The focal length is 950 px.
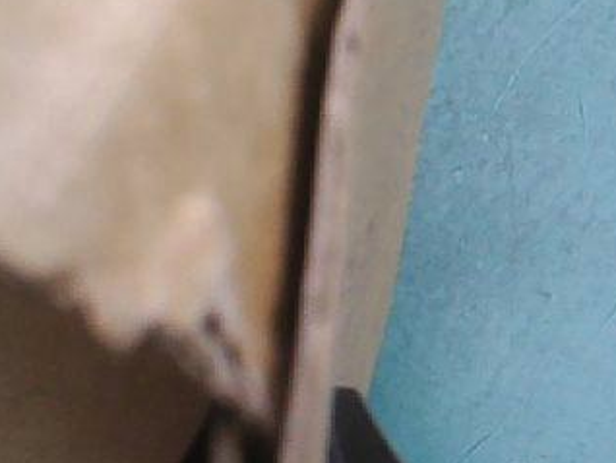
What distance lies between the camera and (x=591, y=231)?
31.9 centimetres

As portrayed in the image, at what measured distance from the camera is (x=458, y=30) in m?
0.338

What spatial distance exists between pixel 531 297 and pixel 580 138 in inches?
2.26

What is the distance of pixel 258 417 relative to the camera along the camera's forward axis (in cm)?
10.2

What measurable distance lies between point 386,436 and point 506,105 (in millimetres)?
119

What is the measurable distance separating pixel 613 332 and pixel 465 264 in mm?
50

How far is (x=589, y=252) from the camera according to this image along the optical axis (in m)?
0.317

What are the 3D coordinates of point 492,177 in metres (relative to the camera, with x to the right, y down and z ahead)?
(0.062, -0.018, 0.325)

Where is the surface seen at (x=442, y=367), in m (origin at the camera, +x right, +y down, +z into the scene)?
(0.043, 0.044, 0.311)

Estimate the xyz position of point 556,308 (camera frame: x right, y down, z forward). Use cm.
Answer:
(8.0, 2.5, 31.3)

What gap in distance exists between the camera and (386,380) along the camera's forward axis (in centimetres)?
31.1

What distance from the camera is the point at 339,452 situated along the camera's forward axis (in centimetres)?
10.1

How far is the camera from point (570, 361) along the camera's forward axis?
310 mm

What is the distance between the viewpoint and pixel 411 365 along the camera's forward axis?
311 mm

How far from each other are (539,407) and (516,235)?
5.6cm

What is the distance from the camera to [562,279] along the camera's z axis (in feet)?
1.035
